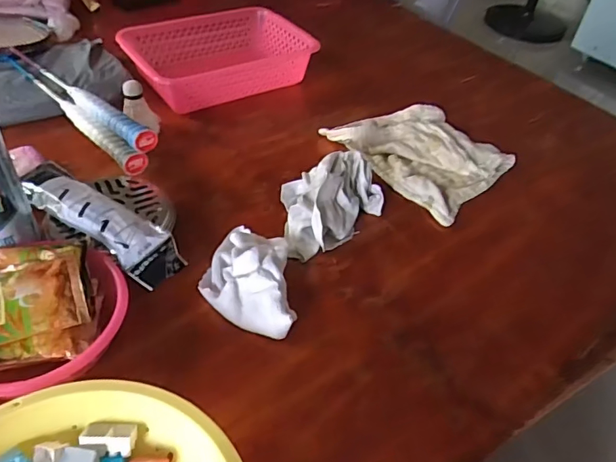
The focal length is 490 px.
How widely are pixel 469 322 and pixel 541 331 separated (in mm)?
74

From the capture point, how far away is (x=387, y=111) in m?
0.838

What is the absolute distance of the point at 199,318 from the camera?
1.703 feet

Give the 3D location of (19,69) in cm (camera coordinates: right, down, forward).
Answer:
(-48.0, -26.9, 81.5)

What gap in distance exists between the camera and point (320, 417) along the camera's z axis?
45.5 cm

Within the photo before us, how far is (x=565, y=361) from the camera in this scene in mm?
515

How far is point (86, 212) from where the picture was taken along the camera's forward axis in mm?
540

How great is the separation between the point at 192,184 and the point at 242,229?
12.0cm

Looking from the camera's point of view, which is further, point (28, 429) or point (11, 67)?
point (11, 67)

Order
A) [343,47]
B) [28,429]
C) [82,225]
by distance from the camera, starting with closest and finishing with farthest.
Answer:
[28,429] < [82,225] < [343,47]

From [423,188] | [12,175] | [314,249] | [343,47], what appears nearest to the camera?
[12,175]

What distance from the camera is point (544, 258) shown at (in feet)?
1.996

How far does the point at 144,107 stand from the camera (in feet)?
2.409

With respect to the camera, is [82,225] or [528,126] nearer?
[82,225]

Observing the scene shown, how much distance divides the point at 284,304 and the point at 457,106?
0.554m

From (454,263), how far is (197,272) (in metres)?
0.311

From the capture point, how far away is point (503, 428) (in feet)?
1.511

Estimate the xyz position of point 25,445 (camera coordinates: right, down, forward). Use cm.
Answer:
(-21.8, 16.6, 37.9)

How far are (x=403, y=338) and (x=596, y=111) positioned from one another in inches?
22.85

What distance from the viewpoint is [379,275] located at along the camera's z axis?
0.584m

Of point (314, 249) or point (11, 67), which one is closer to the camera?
point (314, 249)

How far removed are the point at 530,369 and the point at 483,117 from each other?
0.488 metres

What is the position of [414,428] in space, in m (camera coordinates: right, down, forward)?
(0.098, 0.181, 0.450)
